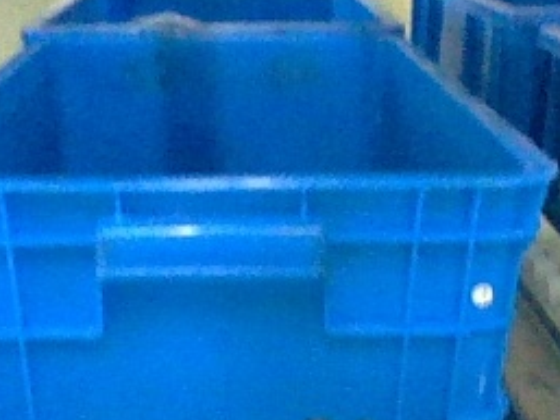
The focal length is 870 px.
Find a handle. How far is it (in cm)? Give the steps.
Location: (136, 251)
Edges: (99, 251), (321, 251)
Size in pixels = 321 − 99 = 222 px
Real size ≈ 9.6 cm
Depth = focal length × real size ÷ size in pixels = 870 × 9.6 ÷ 222 = 37.6 cm
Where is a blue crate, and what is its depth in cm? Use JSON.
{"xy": [179, 246], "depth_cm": 37.6}
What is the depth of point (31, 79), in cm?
69.2
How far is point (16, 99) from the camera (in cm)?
64.4
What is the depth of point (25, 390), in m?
0.42
